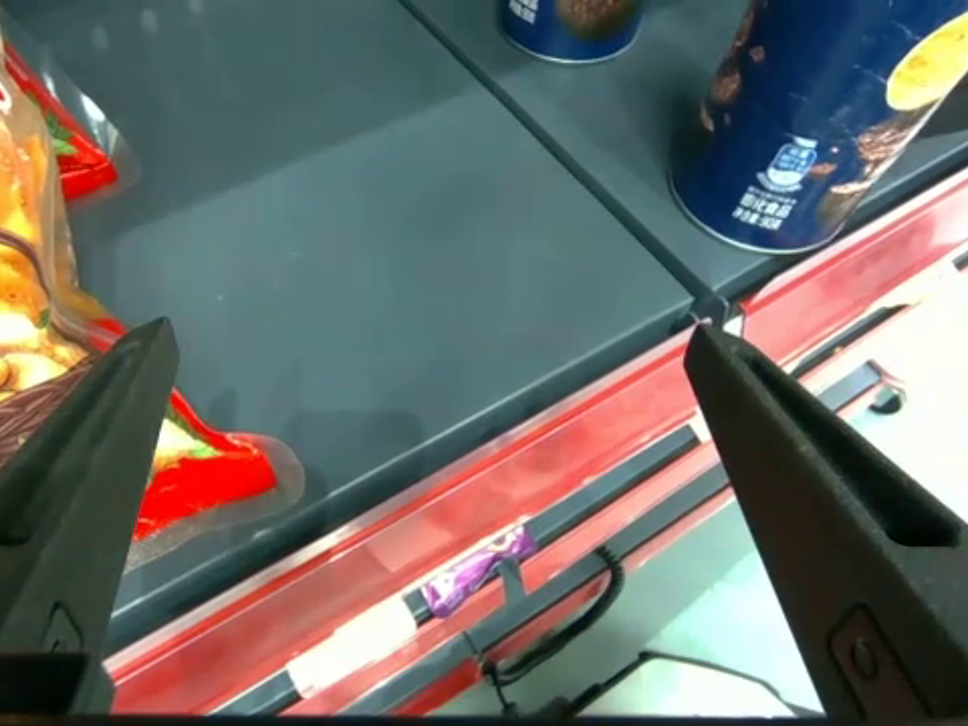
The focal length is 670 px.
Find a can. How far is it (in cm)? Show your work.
Location: (573, 31)
Endpoints: (505, 32), (636, 32)
Size in the image = 636 - 505 = 131 px
Actual size ≈ 5.8 cm
Distance = focal length · actual size / size in the image = 670 · 5.8 / 131 = 29.7 cm
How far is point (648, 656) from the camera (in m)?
0.869
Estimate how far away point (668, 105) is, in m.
0.281
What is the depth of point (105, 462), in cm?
9.7
